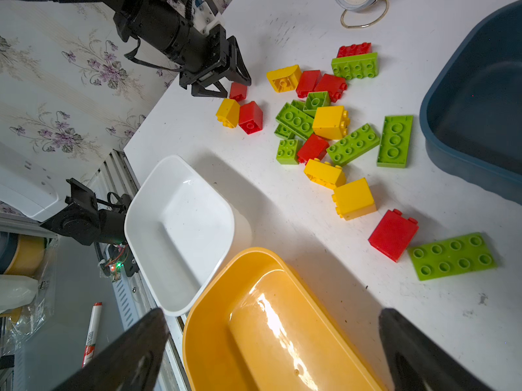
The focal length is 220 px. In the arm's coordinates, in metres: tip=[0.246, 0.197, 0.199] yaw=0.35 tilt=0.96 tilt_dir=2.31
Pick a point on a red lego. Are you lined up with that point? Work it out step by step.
Red lego: at (395, 230)
Spot straight below the gripper: (347, 301)
Gap right in the image ≈ 0.061 m
Gap up in the image ≈ 0.063 m
Image right, in the arm's axes = (cos(yaw), sin(yaw)) = (cos(0.35), sin(0.35)) = (0.939, 0.343)
Image up, in the arm's axes = (-sin(yaw), cos(yaw)) = (-0.343, 0.939)
Move = gap right × image right + gap up × image up = 0.061 × (0.939, 0.343) + 0.063 × (-0.343, 0.939) = (0.036, 0.080) m
Target = tip + move = (0.246, 0.197) + (0.036, 0.080) = (0.282, 0.277) m
Distance to move = √(0.036² + 0.080²) = 0.088 m
Lined up (within 0.02 m)? 0.088 ≥ 0.02, so no
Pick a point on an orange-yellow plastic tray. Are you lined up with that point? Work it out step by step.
Orange-yellow plastic tray: at (263, 340)
Spot straight below the gripper: (347, 301)
Gap right in the image ≈ -0.109 m
Gap up in the image ≈ -0.044 m
Image right, in the arm's axes = (cos(yaw), sin(yaw)) = (cos(0.35), sin(0.35)) = (0.939, 0.343)
Image up, in the arm's axes = (-sin(yaw), cos(yaw)) = (-0.343, 0.939)
Move = gap right × image right + gap up × image up = -0.109 × (0.939, 0.343) + (-0.044) × (-0.343, 0.939) = (-0.087, -0.079) m
Target = tip + move = (0.246, 0.197) + (-0.087, -0.079) = (0.159, 0.118) m
Distance to move = √((-0.087)² + (-0.079)²) = 0.118 m
Lined up (within 0.02 m)? 0.118 ≥ 0.02, so no
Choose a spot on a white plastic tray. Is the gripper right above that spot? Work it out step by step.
White plastic tray: at (187, 231)
Spot straight below the gripper: (347, 301)
Gap right in the image ≈ -0.272 m
Gap up in the image ≈ 0.106 m
Image right, in the arm's axes = (cos(yaw), sin(yaw)) = (cos(0.35), sin(0.35)) = (0.939, 0.343)
Image up, in the arm's axes = (-sin(yaw), cos(yaw)) = (-0.343, 0.939)
Move = gap right × image right + gap up × image up = -0.272 × (0.939, 0.343) + 0.106 × (-0.343, 0.939) = (-0.292, 0.006) m
Target = tip + move = (0.246, 0.197) + (-0.292, 0.006) = (-0.046, 0.203) m
Distance to move = √((-0.292)² + 0.006²) = 0.292 m
Lined up (within 0.02 m)? 0.292 ≥ 0.02, so no
